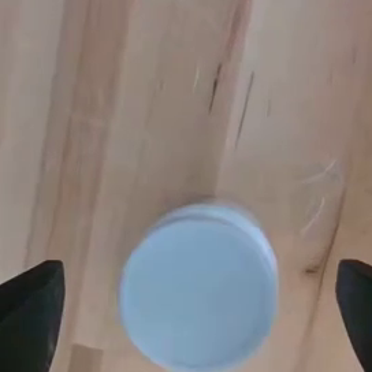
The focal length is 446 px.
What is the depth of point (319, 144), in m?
0.16
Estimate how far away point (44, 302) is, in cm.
9.0
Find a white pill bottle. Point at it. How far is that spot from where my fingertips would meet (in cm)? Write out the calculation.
Where the fingertips would meet: at (214, 285), depth ≈ 10.9 cm
White pill bottle: at (199, 287), depth ≈ 9.8 cm
Ahead = object depth - fingertip depth = 9.8 - 10.9 = -1.1 cm
Right of the fingertips ≈ -0.4 cm
Down from the fingertips ≈ -0.1 cm
Distance = √(ahead² + right² + down²) = √((-1.1)² + (-0.4)² + (-0.1)²) = 1.2 cm
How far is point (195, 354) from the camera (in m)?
0.10
